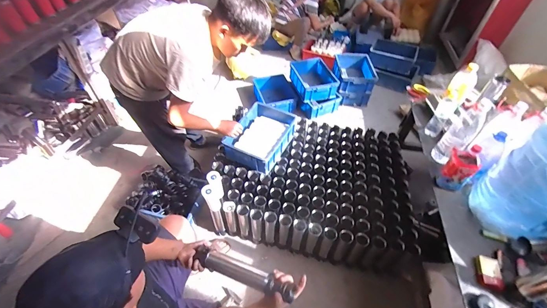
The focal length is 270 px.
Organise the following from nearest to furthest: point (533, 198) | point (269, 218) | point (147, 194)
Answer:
point (533, 198)
point (269, 218)
point (147, 194)

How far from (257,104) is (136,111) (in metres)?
0.745

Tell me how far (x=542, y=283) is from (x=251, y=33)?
3.985ft

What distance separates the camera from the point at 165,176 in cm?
165.3

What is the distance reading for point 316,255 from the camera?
4.918 ft

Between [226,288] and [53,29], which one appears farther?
[53,29]

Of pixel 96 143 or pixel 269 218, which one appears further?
pixel 96 143

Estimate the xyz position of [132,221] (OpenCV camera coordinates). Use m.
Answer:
(-0.315, 0.150, 0.588)

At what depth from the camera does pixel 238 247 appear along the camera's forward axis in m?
1.609

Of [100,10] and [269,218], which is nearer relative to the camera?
[269,218]

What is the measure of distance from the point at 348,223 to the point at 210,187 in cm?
71.7

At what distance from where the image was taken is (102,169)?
1953 mm

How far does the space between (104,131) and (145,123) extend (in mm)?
1041

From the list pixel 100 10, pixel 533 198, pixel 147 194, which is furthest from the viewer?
pixel 100 10

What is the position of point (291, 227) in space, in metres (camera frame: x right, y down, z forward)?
(0.091, 0.382, 1.392)

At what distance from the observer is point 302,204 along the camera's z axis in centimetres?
143.9

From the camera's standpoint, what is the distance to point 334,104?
2.393 m

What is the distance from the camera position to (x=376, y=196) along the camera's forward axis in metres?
1.499

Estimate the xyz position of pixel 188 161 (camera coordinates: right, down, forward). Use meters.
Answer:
(-0.557, 0.051, 1.733)

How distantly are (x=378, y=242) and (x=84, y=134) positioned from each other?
221.6 cm

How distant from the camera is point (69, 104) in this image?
210.2cm

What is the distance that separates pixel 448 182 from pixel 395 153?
64.8 cm

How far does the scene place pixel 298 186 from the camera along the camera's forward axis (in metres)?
1.527
